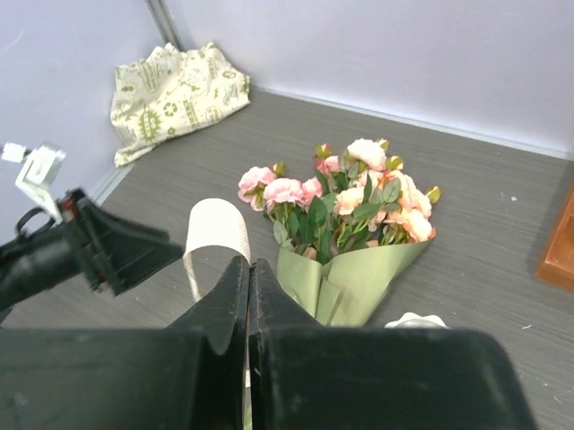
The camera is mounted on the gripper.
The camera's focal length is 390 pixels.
Q: Does the spot at pixel (83, 146) lie farther from the camera than the flowers seen at (342, 199)? True or false?
A: true
Q: Does the cream patterned cloth seen at (176, 89) lie farther from the camera than the spot at pixel (32, 292)? True or false?
A: true
Q: Does the spot at pixel (75, 105) lie farther from the camera than the spot at pixel (37, 159)? True or false?
A: true
